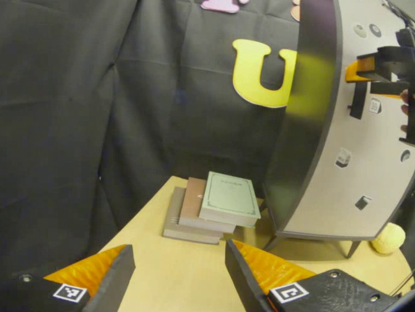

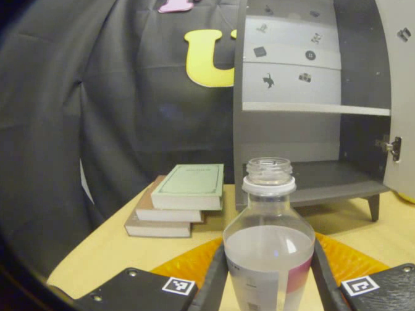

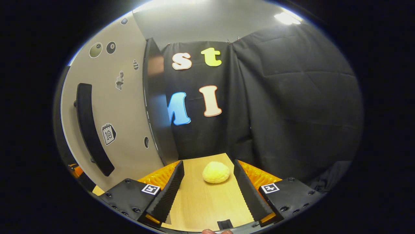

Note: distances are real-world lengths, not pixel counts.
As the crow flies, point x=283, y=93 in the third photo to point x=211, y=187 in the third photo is 81.5 cm.
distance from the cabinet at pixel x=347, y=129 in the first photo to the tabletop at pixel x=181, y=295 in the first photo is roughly 53.8 cm
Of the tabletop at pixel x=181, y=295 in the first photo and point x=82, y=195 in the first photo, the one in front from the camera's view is the tabletop at pixel x=181, y=295 in the first photo.
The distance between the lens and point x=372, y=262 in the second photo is 6.9 cm.
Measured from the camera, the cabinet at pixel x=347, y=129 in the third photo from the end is 37.0 cm away.
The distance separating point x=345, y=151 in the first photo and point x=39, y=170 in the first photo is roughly 90.2 cm.
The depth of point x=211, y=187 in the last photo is 48.4 cm.
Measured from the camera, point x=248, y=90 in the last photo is 78.9 cm away.
